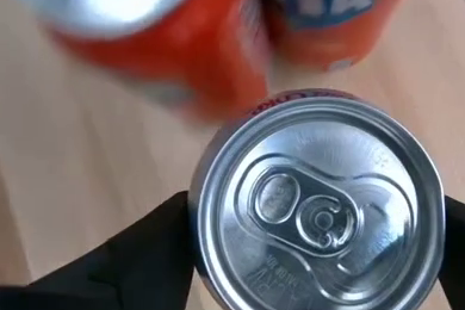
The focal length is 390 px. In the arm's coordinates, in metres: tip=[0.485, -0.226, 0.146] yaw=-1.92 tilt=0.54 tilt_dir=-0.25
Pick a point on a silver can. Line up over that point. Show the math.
Silver can: pixel (318, 208)
Going straight down, the gripper lands at: (321, 207)
Gap right in the image ≈ -0.001 m
Gap up in the image ≈ 0.000 m
Image right, in the arm's axes = (cos(yaw), sin(yaw)) = (cos(-1.92), sin(-1.92)) = (-0.342, -0.940)
Image up, in the arm's axes = (-sin(yaw), cos(yaw)) = (0.940, -0.342)
Move = gap right × image right + gap up × image up = -0.001 × (-0.342, -0.940) + 0.000 × (0.940, -0.342) = (0.000, 0.001) m
Goal = tip + move = (0.485, -0.226) + (0.000, 0.001) = (0.485, -0.225) m
Length of the move = √(0.000² + 0.001²) = 0.001 m
Lined up before moving (within 0.02 m)? 0.001 < 0.02, so yes
